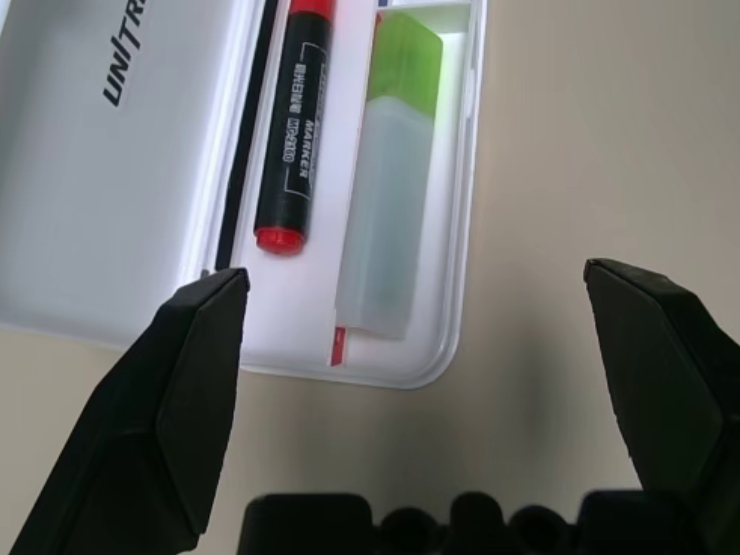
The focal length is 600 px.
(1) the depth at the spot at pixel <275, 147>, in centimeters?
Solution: The depth is 21.3cm.
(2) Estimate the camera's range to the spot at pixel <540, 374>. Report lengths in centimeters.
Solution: Somewhere near 18.6cm.
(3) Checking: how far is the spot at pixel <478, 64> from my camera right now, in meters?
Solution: 0.214m, roughly.
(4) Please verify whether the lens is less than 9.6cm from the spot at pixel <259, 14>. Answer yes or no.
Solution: No.
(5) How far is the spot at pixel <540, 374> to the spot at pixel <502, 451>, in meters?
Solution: 0.026m
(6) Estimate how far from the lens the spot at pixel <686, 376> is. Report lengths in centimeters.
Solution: Close to 8.4cm.
